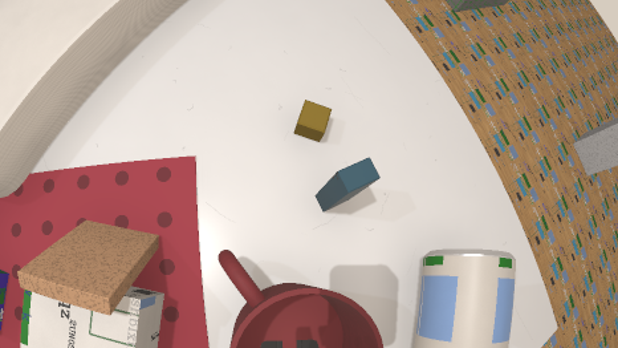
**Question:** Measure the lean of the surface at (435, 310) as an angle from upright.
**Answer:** 16 deg

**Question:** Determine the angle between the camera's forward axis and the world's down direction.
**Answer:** 20 deg

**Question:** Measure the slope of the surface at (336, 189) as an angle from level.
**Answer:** 90 deg

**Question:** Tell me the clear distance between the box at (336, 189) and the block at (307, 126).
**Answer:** 3.8cm

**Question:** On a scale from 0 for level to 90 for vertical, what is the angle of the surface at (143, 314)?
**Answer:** 89 deg

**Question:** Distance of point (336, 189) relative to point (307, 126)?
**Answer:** 6.4cm

